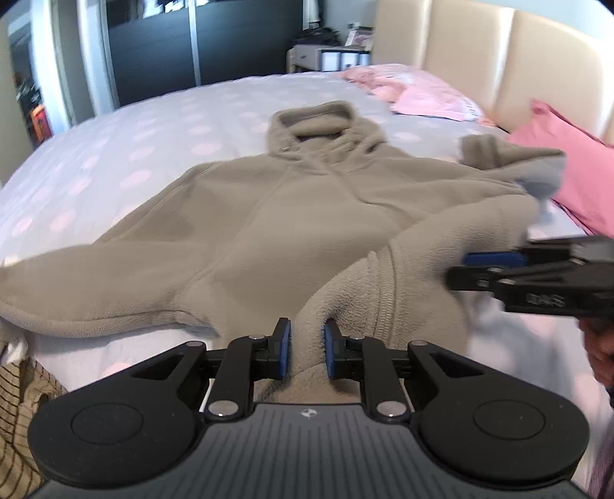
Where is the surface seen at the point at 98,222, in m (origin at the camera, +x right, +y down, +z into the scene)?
(-0.380, -0.065, 0.412)

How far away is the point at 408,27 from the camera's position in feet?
3.402

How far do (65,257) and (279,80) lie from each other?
3.978 ft

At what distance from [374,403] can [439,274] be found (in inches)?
5.55

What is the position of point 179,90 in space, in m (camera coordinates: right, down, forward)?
(-1.023, -1.311, 1.798)

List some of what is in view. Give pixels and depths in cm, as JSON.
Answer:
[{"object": "beige fleece zip hoodie", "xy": [268, 214], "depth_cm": 34.9}, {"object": "bed cover", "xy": [114, 153], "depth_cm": 63.2}, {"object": "cream headboard", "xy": [499, 46], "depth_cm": 68.0}]

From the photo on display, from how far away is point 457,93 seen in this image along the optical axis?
0.905m

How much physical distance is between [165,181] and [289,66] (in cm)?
188.8

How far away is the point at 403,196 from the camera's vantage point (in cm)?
37.0

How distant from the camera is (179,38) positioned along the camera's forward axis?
150.6cm

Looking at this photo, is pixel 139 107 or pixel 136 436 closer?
pixel 136 436

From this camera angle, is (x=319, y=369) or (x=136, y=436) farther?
(x=319, y=369)

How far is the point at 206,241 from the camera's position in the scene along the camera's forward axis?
1.078ft

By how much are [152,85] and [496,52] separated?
2.228m

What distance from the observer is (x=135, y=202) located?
452 millimetres

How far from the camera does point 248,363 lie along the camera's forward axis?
8.4 cm

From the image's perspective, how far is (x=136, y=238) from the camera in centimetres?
34.4

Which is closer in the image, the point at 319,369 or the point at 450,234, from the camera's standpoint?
the point at 319,369
